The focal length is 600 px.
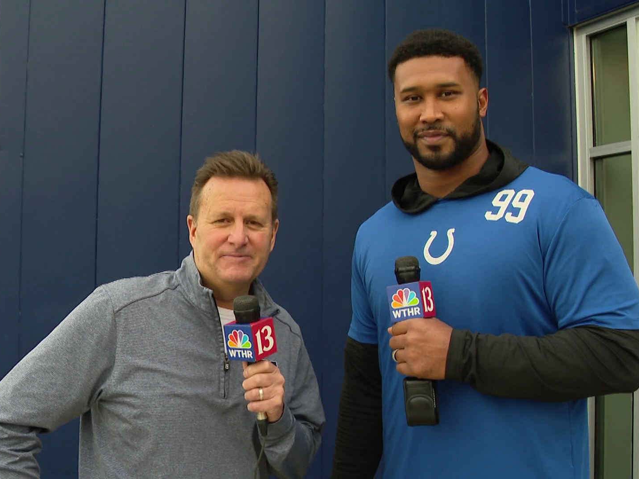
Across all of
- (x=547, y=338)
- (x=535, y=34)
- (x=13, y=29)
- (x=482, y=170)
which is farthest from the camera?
(x=535, y=34)

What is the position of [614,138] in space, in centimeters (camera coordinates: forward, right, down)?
(354, 179, -61)

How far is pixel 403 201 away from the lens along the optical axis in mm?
1720

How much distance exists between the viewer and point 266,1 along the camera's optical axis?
2.78 meters

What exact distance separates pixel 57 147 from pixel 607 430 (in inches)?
128

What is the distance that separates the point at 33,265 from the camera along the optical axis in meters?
2.27

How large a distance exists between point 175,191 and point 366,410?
1.30 meters

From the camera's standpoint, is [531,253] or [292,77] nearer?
[531,253]

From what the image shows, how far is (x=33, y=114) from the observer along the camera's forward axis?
7.50 ft

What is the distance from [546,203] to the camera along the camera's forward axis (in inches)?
55.2

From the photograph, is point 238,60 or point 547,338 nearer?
point 547,338

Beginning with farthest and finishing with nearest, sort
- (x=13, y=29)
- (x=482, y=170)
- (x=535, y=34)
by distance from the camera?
(x=535, y=34) → (x=13, y=29) → (x=482, y=170)

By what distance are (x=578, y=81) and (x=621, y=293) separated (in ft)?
9.01

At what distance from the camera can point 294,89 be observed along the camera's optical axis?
9.30 feet

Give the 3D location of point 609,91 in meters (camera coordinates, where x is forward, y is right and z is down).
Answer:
(3.56, 1.77, -0.91)

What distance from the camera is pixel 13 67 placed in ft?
7.42

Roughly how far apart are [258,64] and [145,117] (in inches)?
22.9

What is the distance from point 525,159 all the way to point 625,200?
651mm

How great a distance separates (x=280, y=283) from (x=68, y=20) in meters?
1.36

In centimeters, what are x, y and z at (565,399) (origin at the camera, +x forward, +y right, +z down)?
(131, 55, 36)

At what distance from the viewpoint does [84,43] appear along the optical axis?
2.39 metres

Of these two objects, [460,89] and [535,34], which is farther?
[535,34]

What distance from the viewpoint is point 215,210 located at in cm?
151
